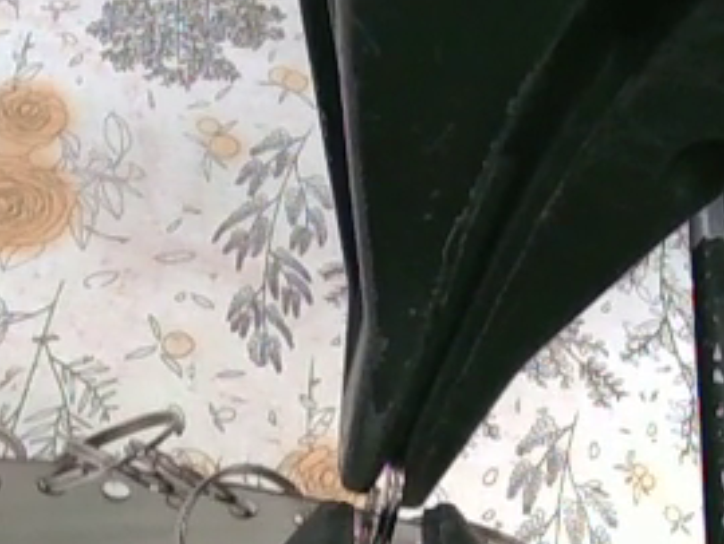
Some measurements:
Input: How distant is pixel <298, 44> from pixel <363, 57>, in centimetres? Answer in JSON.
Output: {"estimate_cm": 34.0}
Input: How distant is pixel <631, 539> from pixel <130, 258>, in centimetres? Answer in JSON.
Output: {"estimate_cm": 17.6}
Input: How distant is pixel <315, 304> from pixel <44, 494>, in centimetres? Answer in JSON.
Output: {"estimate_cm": 17.4}
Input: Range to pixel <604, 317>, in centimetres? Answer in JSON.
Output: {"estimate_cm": 35.4}
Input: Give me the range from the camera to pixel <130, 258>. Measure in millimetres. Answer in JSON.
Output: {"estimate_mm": 332}
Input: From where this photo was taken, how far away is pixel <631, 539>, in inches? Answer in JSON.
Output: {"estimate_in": 11.7}
